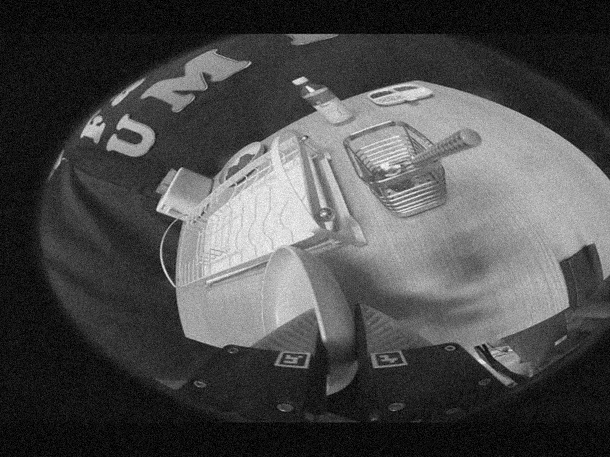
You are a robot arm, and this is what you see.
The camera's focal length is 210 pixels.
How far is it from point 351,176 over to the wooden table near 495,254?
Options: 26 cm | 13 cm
26 cm
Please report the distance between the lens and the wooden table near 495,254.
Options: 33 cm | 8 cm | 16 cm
16 cm
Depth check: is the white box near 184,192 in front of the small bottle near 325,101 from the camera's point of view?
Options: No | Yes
No
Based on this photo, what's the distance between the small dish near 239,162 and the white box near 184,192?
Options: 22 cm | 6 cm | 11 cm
22 cm
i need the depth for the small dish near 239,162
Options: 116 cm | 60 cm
60 cm
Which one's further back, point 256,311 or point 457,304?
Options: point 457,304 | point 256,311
point 256,311
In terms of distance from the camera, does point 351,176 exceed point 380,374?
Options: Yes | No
Yes
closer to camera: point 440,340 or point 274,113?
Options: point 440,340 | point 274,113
point 440,340
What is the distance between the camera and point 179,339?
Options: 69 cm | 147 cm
69 cm
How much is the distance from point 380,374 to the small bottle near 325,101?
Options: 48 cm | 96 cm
48 cm
